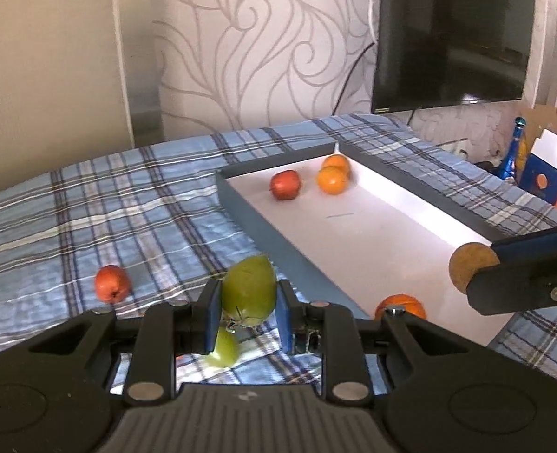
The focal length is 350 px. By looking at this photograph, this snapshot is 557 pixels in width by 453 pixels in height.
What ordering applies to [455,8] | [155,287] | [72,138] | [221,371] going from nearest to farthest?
1. [221,371]
2. [155,287]
3. [72,138]
4. [455,8]

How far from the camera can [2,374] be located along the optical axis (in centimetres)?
5.1

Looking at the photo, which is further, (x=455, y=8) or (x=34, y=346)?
(x=455, y=8)

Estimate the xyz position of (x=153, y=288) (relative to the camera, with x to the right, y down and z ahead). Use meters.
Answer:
(-0.104, 0.053, 0.276)

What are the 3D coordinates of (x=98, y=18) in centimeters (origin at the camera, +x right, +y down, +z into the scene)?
(-25.9, -30.5, 39.3)

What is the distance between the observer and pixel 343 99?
762 millimetres

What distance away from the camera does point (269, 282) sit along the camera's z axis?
152 mm

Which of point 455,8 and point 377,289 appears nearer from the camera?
point 377,289

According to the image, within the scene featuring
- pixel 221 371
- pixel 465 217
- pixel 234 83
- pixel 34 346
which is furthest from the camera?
pixel 234 83

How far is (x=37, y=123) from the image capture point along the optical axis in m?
0.424

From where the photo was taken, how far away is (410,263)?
30.6 centimetres

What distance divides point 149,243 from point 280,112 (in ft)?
1.572

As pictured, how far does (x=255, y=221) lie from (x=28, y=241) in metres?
0.252

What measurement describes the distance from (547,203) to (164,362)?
1.766ft

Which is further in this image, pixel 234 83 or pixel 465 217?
pixel 234 83

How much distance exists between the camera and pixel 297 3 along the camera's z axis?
0.582 meters

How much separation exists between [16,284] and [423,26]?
2.878 ft

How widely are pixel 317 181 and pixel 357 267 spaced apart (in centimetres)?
13.6

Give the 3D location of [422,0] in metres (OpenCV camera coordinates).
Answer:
(0.339, -0.498, 0.614)

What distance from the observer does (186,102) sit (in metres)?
0.592

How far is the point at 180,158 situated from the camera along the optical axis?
44.6 centimetres

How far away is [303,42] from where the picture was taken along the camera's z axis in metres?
0.638

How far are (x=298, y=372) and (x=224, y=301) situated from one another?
0.332ft
